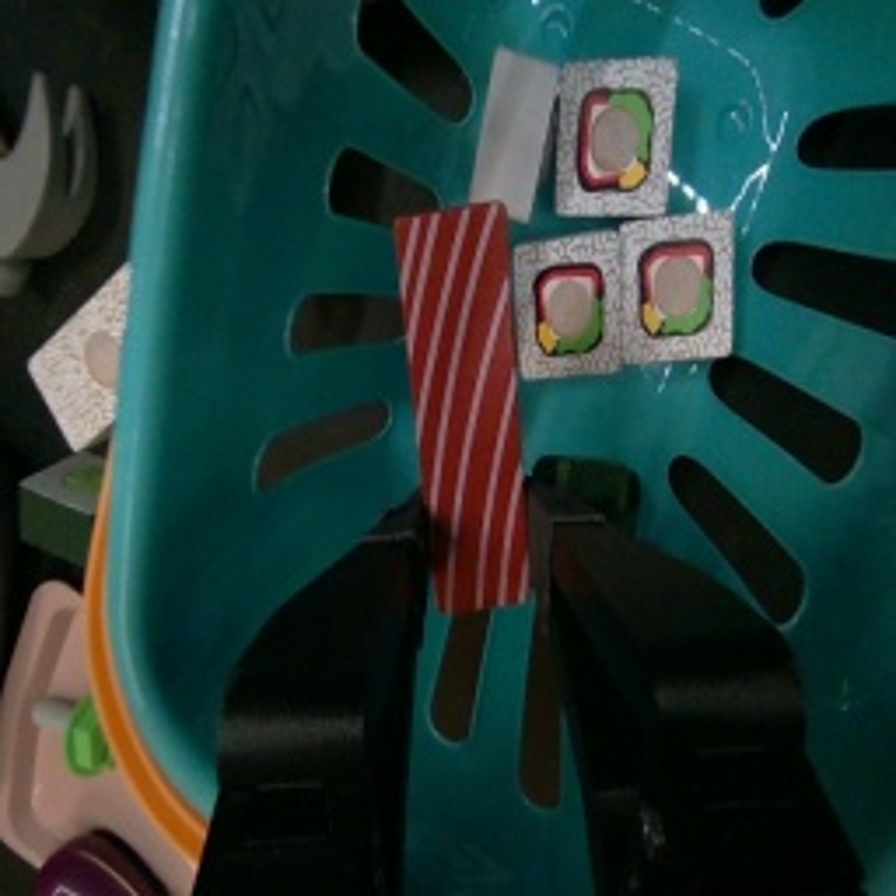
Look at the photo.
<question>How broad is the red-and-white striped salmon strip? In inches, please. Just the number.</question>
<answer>0.9</answer>
